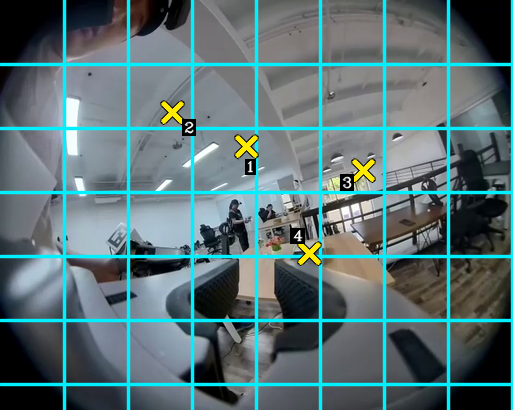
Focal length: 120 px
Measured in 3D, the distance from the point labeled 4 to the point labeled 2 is 3.44 m.
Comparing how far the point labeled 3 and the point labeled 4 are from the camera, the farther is the point labeled 3.
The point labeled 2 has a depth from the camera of 1.96 m.
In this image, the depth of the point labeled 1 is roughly 4.41 m.
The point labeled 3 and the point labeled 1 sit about 6.24 m from each other.
